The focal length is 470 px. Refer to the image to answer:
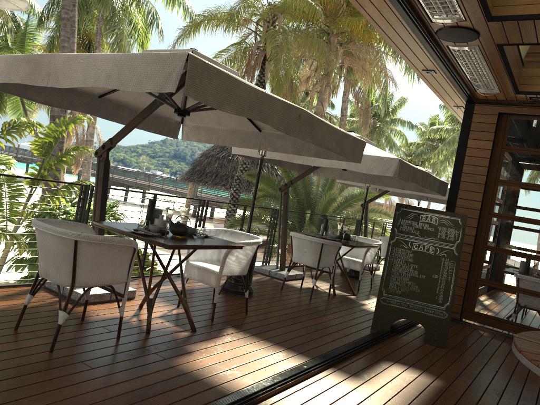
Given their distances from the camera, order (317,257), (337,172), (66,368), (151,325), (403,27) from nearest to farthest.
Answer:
(66,368) < (151,325) < (403,27) < (317,257) < (337,172)

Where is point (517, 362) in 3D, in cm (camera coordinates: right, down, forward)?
(253, 173, 478)

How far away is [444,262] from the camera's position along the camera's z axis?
5024 millimetres

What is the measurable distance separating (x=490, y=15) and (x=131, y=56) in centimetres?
289

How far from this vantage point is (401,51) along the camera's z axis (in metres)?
5.00

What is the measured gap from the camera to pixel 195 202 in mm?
38359

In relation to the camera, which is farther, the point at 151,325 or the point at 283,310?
the point at 283,310

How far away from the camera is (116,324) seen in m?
3.71

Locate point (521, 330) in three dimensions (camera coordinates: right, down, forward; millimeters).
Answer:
(3195, 1743, 5934)

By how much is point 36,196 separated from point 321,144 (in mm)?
35883

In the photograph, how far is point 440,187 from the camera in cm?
675

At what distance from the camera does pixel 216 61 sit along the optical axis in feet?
12.5

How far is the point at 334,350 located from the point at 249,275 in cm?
174

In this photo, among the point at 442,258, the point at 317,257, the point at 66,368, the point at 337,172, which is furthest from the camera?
the point at 337,172

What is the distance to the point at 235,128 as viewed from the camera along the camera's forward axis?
5170 mm

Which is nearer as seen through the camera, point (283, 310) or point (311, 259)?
point (283, 310)

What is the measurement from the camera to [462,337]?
5420 mm

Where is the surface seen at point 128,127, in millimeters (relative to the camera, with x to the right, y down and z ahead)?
(-1303, -611, 4318)

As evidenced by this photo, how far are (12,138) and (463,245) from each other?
8.95m

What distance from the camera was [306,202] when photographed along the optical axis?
1328 centimetres

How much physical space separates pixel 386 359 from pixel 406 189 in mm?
3910

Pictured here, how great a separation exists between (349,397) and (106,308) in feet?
7.20

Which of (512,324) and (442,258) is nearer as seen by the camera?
(442,258)
